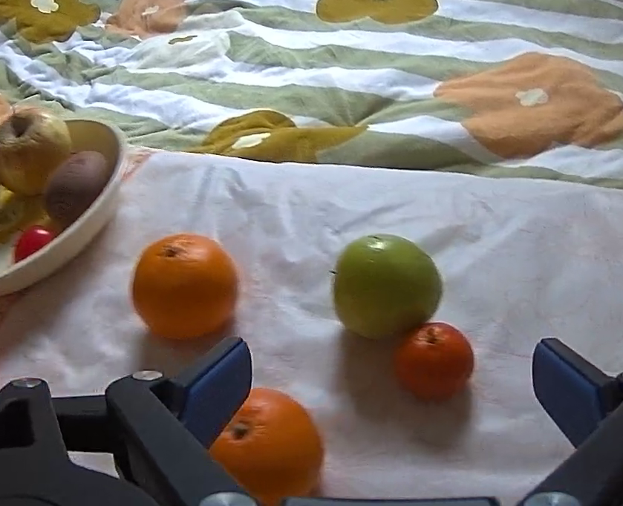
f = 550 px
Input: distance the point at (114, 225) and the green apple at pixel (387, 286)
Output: 22.1 centimeters
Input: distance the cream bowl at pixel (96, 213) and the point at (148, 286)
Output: 9.9 centimeters
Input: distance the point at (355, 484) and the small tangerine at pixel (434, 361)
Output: 6.6 centimeters
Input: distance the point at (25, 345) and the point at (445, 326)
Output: 25.5 centimeters
